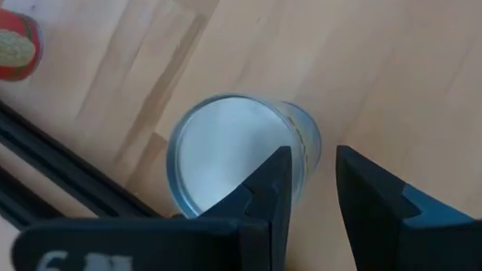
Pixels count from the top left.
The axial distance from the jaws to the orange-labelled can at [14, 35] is 17 cm.
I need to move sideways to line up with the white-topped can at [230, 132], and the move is 3 cm to the left.
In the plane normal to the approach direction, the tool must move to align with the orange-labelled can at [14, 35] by 24 cm to the left and 3 cm up.
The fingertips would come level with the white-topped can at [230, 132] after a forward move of 3 cm.
